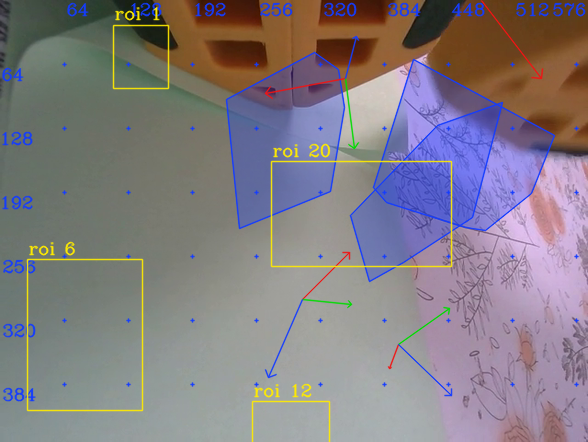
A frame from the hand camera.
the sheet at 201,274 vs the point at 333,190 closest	The sheet at 201,274
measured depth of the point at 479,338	130 mm
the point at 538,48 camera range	67 mm
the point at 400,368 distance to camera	95 mm
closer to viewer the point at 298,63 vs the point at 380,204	The point at 298,63
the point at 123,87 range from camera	63 mm
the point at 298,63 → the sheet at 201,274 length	44 mm
